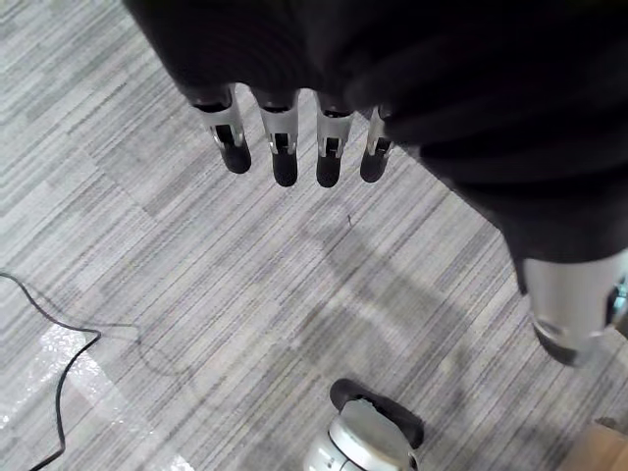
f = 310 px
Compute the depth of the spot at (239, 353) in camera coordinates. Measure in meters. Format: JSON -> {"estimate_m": 0.597}
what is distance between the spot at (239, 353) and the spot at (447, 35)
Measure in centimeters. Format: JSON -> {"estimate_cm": 61.0}
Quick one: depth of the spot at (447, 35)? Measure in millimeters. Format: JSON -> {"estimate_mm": 71}
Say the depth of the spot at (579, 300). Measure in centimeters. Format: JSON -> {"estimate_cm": 12.3}
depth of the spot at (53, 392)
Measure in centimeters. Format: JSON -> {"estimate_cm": 60.0}
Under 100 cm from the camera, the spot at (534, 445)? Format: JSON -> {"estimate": true}
